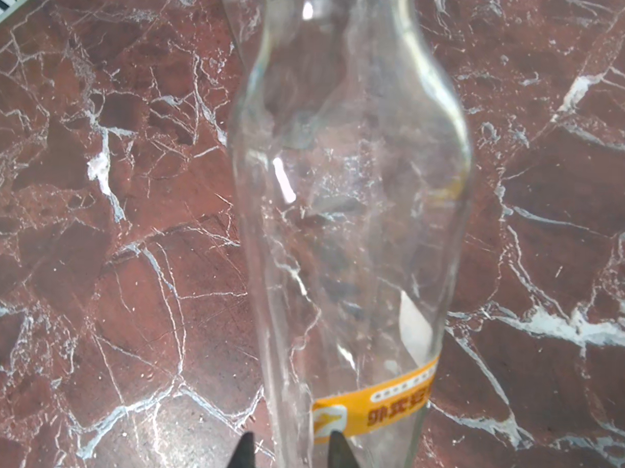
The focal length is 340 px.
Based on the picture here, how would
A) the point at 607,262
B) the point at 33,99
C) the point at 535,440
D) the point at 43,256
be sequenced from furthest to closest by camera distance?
the point at 33,99, the point at 43,256, the point at 607,262, the point at 535,440

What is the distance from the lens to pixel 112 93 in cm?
31.1

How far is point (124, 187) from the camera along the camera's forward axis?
0.916 feet

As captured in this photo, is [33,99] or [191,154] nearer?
[191,154]

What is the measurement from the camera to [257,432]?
215 millimetres

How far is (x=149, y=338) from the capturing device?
0.238 meters

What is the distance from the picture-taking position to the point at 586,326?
223mm

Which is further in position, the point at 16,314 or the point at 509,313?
the point at 16,314

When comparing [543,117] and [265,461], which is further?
[543,117]

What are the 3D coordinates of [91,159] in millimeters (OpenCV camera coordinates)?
(-194, -60, 290)

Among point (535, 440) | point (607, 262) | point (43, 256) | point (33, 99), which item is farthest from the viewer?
point (33, 99)

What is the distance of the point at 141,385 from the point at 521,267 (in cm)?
26.9

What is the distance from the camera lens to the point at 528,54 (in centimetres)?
28.9

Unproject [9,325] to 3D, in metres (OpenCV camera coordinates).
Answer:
(-0.236, 0.067, 0.248)

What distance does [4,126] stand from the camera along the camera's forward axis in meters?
0.310

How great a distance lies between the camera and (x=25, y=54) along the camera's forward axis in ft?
1.103

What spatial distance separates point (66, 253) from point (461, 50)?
0.354 metres

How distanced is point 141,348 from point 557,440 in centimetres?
26.9

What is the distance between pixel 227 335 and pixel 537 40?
12.60 inches

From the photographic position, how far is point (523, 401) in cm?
21.2

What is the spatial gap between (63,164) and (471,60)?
1.152 feet

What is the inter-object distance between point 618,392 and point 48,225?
1.362 feet

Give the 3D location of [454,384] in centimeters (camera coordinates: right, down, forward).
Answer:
(8.7, 8.8, 21.7)
